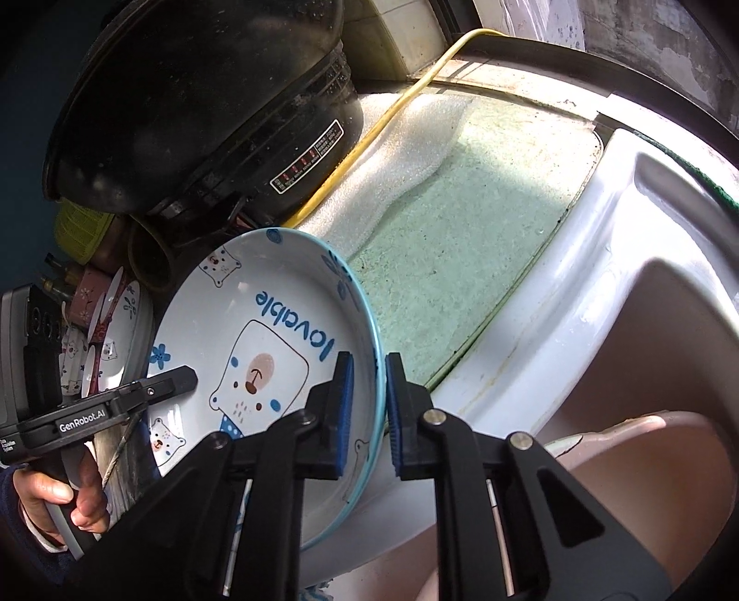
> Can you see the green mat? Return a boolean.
True
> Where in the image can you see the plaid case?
I'd need a view that shows the plaid case, and this one doesn't.
